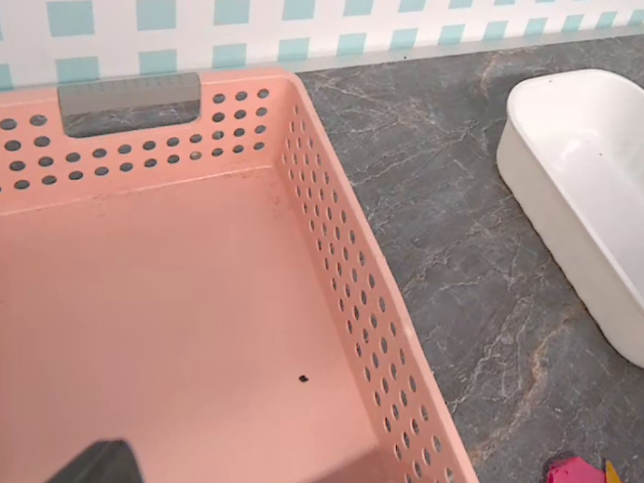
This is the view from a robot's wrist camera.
<question>How far back from the surface at (416,397) is the surface at (604,232) along the optical axis?</question>
<answer>Around 167 mm.</answer>
<question>Compute the depth of the surface at (3,153) in camera coordinates.</question>
<answer>Around 409 mm.</answer>
<question>Roughly how far is the surface at (604,232) from the surface at (291,365) in the actual scene?</question>
<answer>Around 281 mm.</answer>
